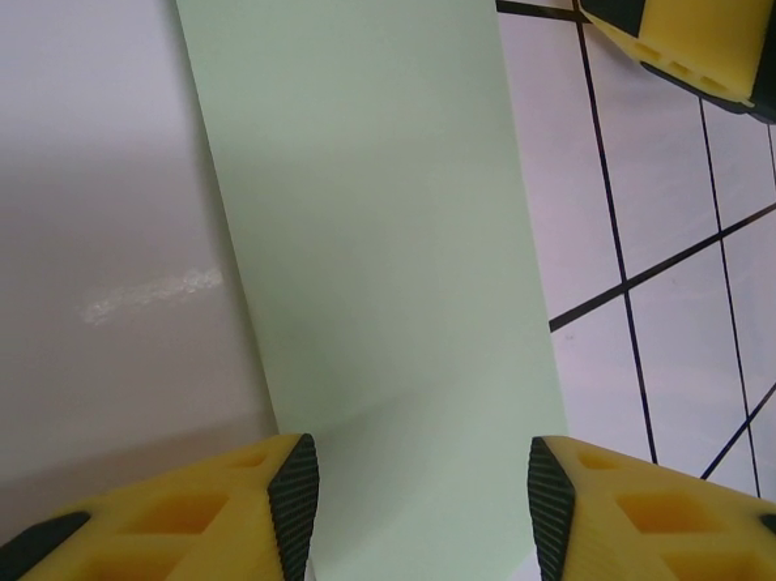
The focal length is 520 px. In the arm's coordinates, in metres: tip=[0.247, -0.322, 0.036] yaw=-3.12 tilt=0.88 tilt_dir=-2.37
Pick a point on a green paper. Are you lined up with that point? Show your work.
Green paper: at (349, 72)
Going straight down, the gripper lands at: (341, 433)
Error right in the image ≈ 0.000 m
Error up in the image ≈ 0.082 m
Image right, in the arm's axes = (cos(yaw), sin(yaw)) = (cos(-3.12), sin(-3.12)) = (-1.000, -0.022)
Image up, in the arm's axes = (-sin(yaw), cos(yaw)) = (0.022, -1.000)
Move = error right * image right + error up * image up = 0.000 * (-1.000, -0.022) + 0.082 * (0.022, -1.000) = (0.002, -0.082) m
Target = tip + move = (0.247, -0.322) + (0.002, -0.082) = (0.249, -0.404) m
Length of the move = sqrt(0.002^2 + (-0.082)^2) = 0.082 m
Lined up (within 0.02 m)? 0.082 >= 0.02, so no
